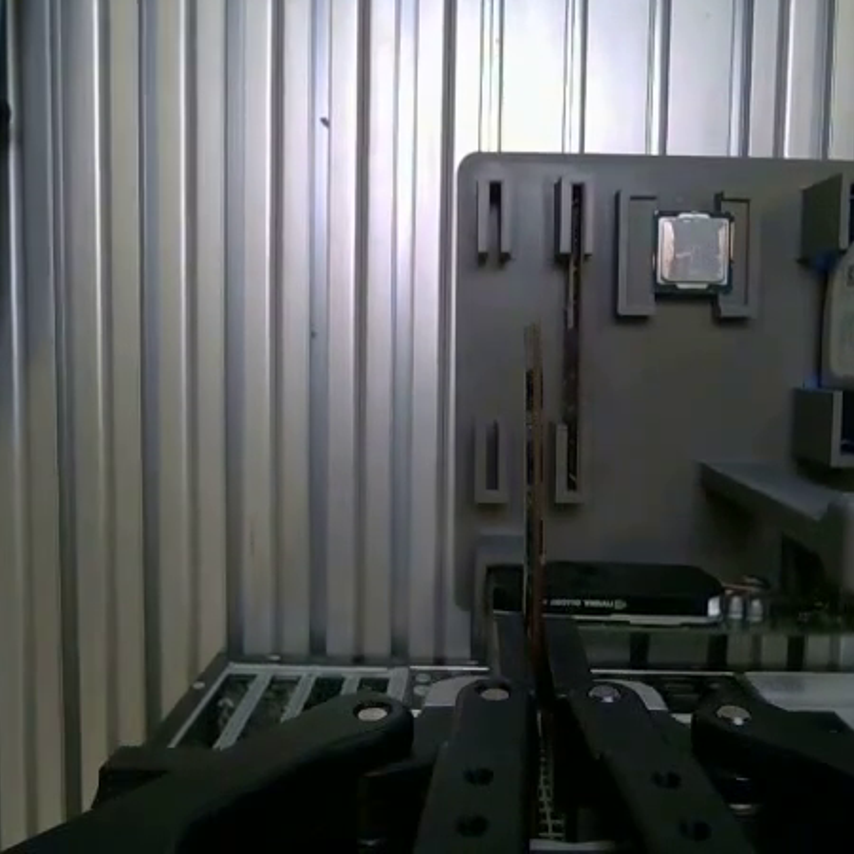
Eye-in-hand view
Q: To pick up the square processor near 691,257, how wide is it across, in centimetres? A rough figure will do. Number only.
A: 3
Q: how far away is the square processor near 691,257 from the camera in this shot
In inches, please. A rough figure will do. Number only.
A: 13
